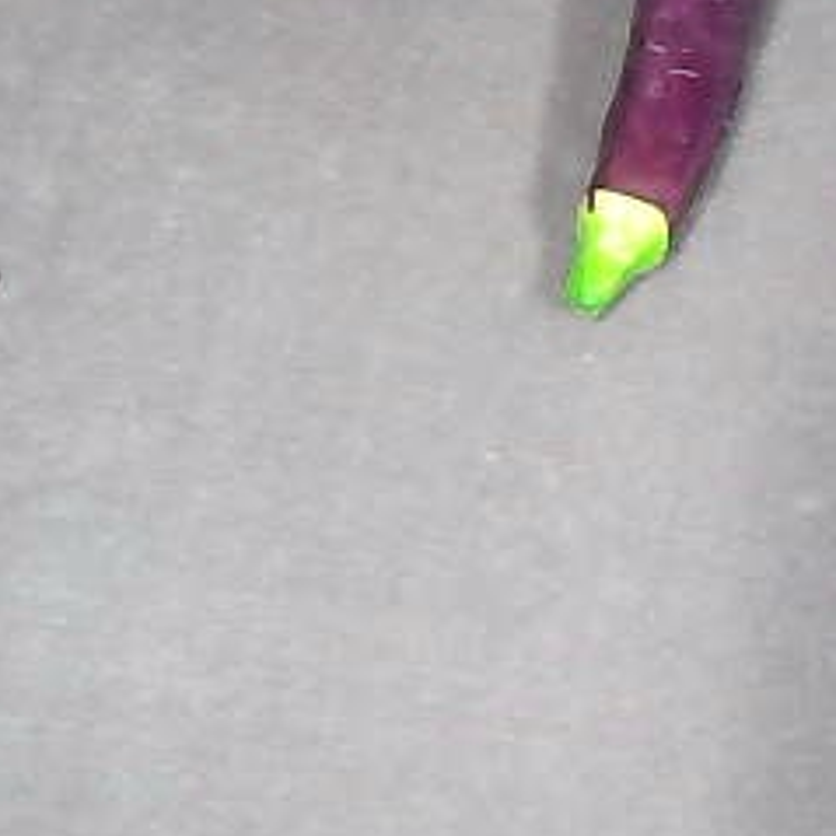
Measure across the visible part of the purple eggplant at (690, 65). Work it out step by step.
Physical size: about 3.5 cm
Endpoints: (627, 52), (743, 76)
Size in the image = sqrt((743 - 627)^2 + (76 - 52)^2) = 118 px
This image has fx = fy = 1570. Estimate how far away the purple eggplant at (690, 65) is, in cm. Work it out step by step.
Distance from the camera = focal length * physical size / size in the image = 1570 * 3.5 / 118 = 46.6 cm
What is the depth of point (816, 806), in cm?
40.6
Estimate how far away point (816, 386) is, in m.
0.450
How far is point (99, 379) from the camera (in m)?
0.419
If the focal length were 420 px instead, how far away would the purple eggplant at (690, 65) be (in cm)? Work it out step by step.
Distance from the camera = focal length * physical size / size in the image = 420 * 3.5 / 118 = 12.5 cm
